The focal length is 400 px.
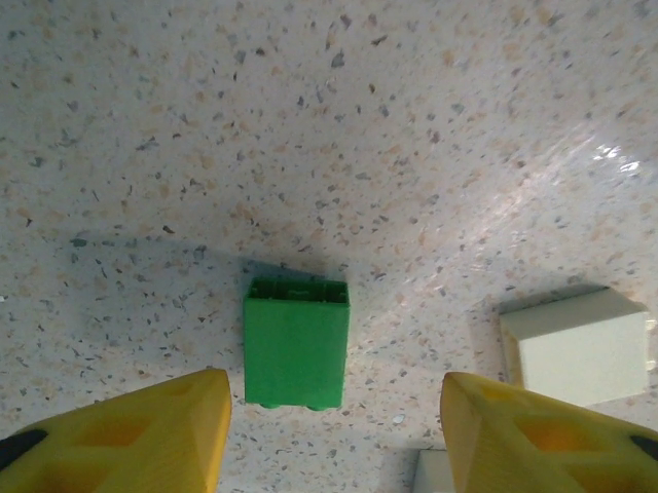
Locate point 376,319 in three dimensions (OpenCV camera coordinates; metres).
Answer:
(0.016, 0.025, 0.136)

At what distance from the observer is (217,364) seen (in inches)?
5.59

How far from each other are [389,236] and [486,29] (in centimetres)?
6.3

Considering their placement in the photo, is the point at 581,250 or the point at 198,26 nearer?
the point at 198,26

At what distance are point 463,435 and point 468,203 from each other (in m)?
0.069

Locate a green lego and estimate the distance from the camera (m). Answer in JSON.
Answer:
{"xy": [296, 344], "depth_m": 0.122}

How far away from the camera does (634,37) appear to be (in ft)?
0.350

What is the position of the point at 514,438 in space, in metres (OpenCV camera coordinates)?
(0.029, 0.030, 0.061)

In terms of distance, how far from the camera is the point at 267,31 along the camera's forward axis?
0.106m

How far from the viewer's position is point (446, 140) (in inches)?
4.56

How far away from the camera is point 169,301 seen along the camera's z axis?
13.4cm

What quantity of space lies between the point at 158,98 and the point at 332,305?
0.077m

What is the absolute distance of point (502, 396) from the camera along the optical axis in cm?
7.5

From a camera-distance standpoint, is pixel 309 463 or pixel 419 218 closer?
pixel 419 218

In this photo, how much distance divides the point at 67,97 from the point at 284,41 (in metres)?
0.063

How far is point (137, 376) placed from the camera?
0.144m

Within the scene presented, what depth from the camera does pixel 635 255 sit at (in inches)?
5.03

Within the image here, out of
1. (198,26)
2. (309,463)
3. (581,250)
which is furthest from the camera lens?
(309,463)
